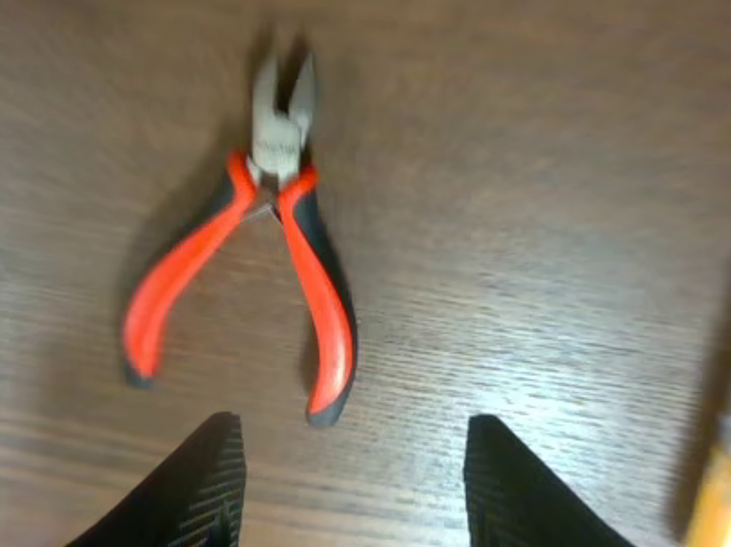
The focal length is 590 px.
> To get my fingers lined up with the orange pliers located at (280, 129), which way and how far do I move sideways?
Left by 1.9 cm
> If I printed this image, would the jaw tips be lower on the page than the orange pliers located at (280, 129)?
Yes
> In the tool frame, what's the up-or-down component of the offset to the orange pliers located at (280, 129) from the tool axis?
Up by 3.1 cm
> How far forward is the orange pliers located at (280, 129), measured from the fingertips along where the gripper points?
7.8 cm
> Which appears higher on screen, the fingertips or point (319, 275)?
Point (319, 275)
